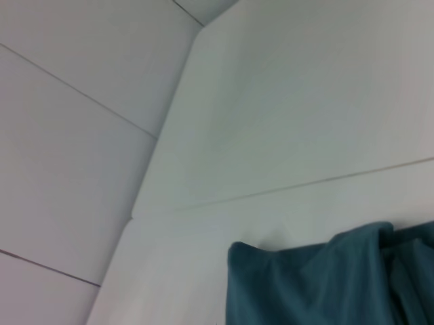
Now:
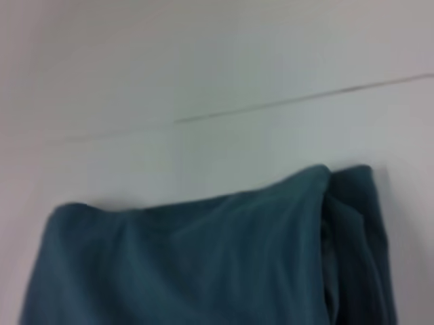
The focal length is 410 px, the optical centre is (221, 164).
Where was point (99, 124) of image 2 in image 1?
[271, 184]
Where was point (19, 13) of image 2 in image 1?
[207, 97]
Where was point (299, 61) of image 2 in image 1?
[413, 132]
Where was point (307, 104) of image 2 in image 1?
[419, 168]
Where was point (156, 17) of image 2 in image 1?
[304, 98]
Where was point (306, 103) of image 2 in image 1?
[418, 167]
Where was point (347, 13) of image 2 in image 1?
out of view
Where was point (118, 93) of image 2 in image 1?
[282, 160]
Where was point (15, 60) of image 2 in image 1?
[209, 135]
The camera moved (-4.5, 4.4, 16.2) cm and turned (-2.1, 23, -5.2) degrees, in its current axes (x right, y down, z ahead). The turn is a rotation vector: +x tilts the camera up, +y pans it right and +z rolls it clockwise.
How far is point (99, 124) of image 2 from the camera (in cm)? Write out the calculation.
In image 1: (271, 184)
Lens distortion: small
Corrected for the turn = (271, 184) rotated by (2.1, -23, 5.2) degrees = (102, 166)
Parallax in y = 166 - 124 = 42 px
Pixels from centre = 166 - 164 = 2 px
Depth = (focal length · move down - pixels from centre · move ahead) / parallax = (410 · 4.4 - 2 · 16.2) / 42 = (1804 - 32.4) / 42 = 1771.6 / 42 = 42.2 cm
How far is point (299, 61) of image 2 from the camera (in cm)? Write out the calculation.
In image 1: (413, 132)
Lens distortion: small
Corrected for the turn = (413, 132) rotated by (2.1, -23, 5.2) degrees = (239, 129)
Parallax in y = 129 - 61 = 68 px
Pixels from centre = 129 - 164 = -35 px
Depth = (focal length · move down - pixels from centre · move ahead) / parallax = (410 · 4.4 - (-35) · 16.2) / 68 = (1804 - (-567)) / 68 = 2371 / 68 = 34.9 cm
